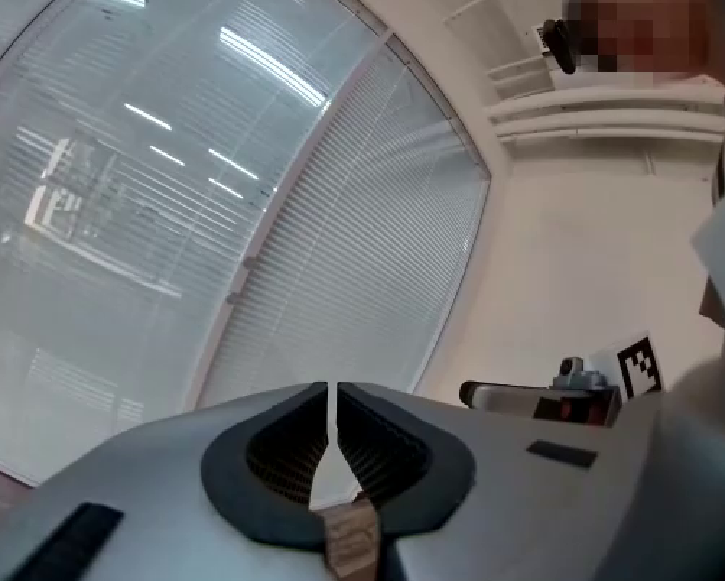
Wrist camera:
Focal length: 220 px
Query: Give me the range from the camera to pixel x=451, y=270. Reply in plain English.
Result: Close to 1202 mm.
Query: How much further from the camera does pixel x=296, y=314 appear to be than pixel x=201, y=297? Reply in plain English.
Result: Around 199 mm deeper.
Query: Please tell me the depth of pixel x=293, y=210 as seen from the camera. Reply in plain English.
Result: Looks like 600 mm.
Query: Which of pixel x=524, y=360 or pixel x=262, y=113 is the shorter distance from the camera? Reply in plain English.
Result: Should be pixel x=262, y=113.
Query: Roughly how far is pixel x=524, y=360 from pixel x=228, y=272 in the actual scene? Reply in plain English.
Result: I'd say 1533 mm.
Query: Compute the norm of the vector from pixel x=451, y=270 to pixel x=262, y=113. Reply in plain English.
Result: The distance is about 1136 mm.
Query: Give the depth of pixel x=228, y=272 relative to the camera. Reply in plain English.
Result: 517 mm from the camera.
